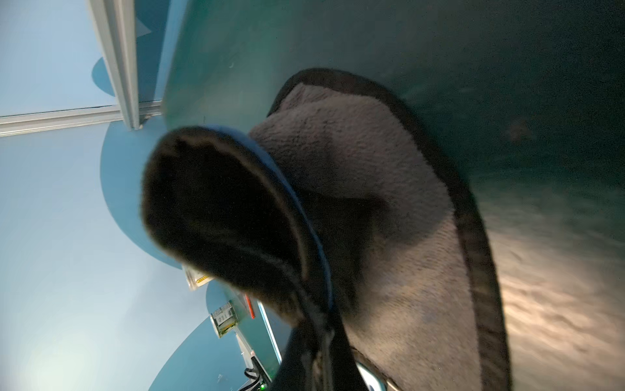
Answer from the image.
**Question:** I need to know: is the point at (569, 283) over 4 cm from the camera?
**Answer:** yes

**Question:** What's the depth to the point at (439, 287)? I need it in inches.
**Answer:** ~4.3 in

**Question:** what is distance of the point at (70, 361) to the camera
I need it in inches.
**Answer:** ~23.2 in

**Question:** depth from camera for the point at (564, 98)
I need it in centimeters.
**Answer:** ~6.5 cm

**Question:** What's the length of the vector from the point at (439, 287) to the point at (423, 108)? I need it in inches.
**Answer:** ~3.2 in

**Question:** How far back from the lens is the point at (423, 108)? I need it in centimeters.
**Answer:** ~9.5 cm

